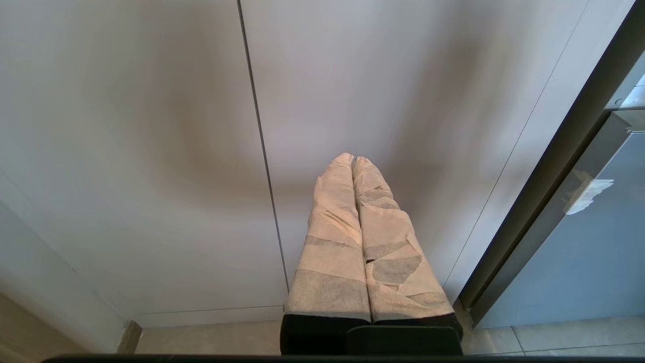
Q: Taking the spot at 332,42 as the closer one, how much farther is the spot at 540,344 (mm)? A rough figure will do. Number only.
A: 571
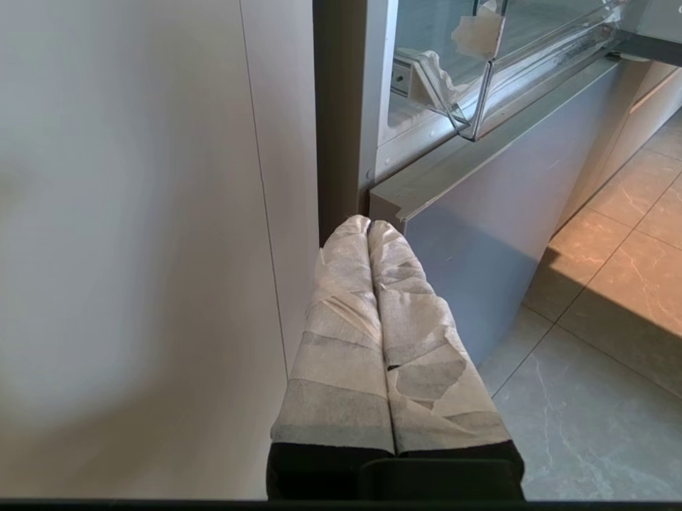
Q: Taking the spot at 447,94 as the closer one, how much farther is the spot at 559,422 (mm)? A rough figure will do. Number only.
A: 671
